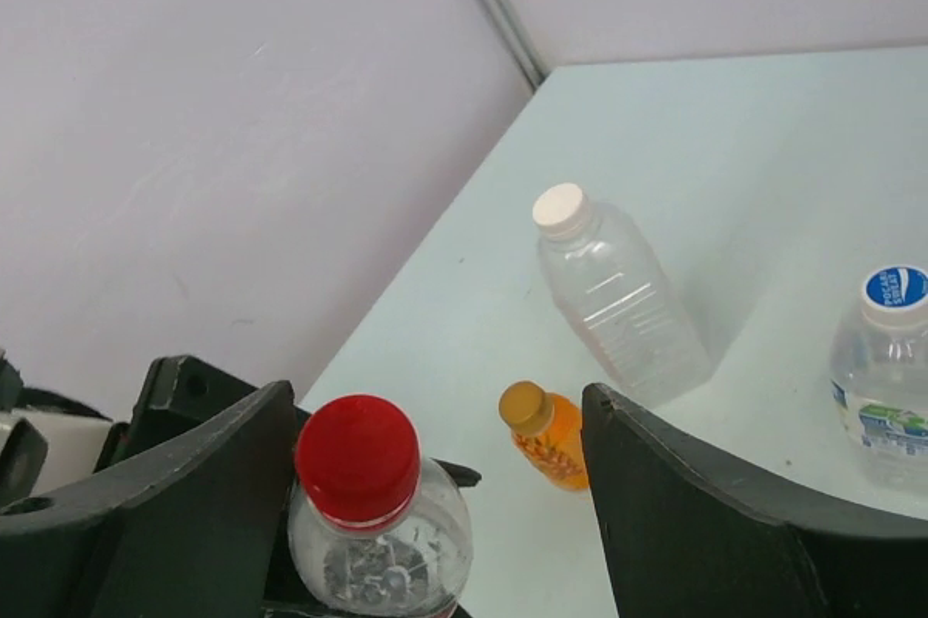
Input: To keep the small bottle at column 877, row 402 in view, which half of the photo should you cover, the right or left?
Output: left
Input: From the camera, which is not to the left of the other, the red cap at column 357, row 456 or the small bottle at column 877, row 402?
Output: the small bottle
